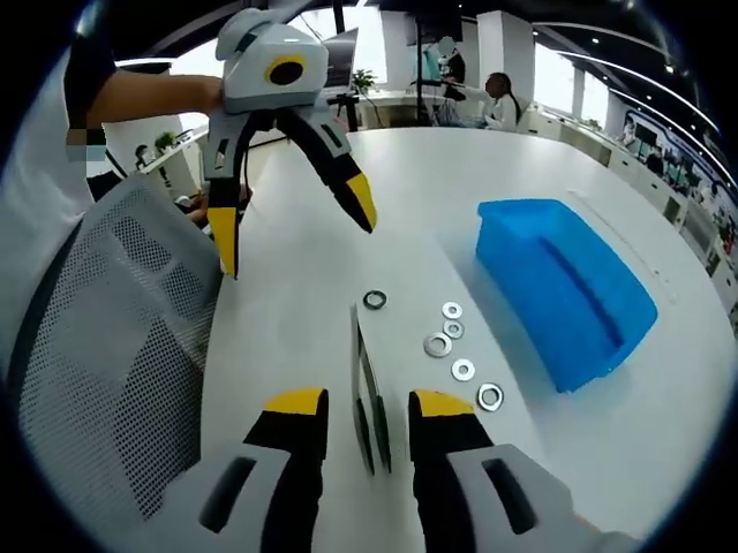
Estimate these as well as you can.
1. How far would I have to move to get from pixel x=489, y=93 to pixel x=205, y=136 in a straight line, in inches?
about 147.0 inches
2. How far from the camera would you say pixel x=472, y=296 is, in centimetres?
about 18.8 centimetres
